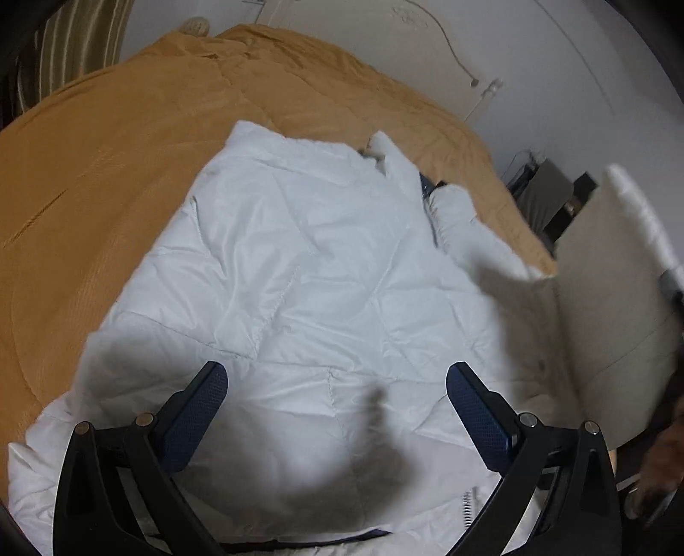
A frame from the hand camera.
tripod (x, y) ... No tripod visible
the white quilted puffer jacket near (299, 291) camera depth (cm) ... 18.5
